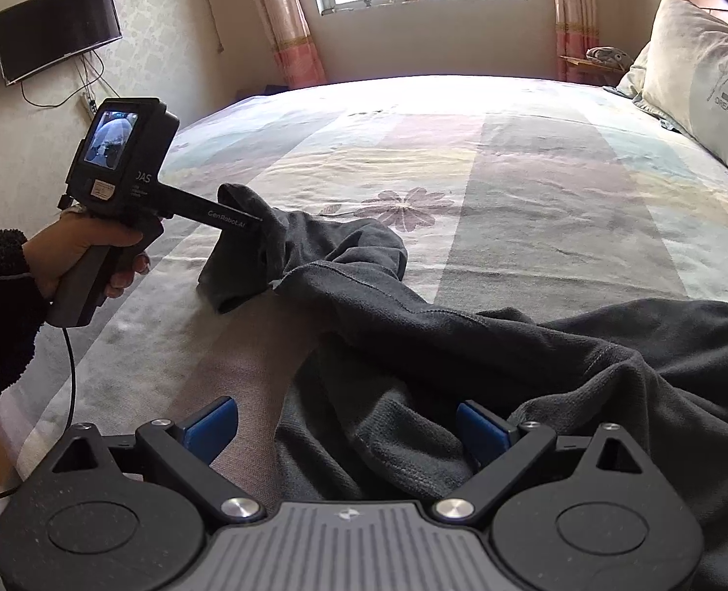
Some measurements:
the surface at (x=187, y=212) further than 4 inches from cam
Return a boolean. True
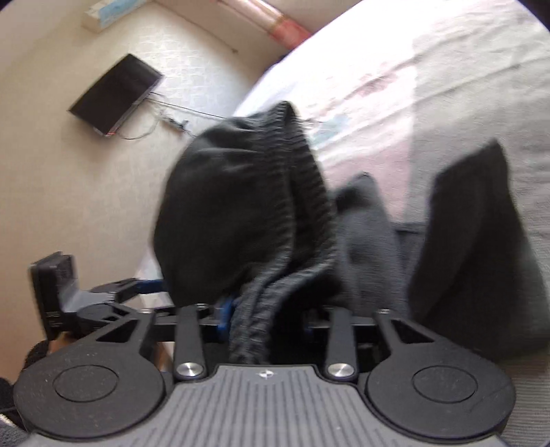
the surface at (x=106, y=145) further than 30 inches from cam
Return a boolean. True
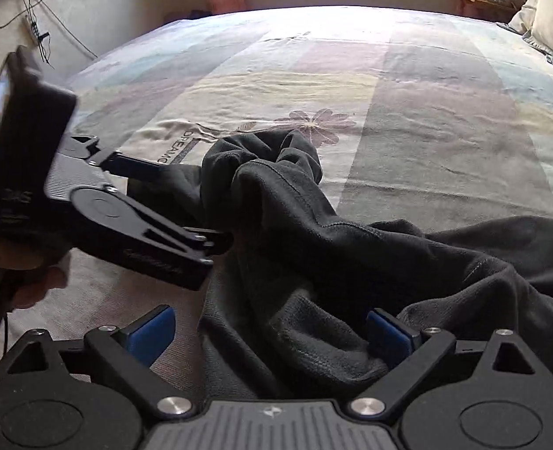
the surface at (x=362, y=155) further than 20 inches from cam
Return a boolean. False
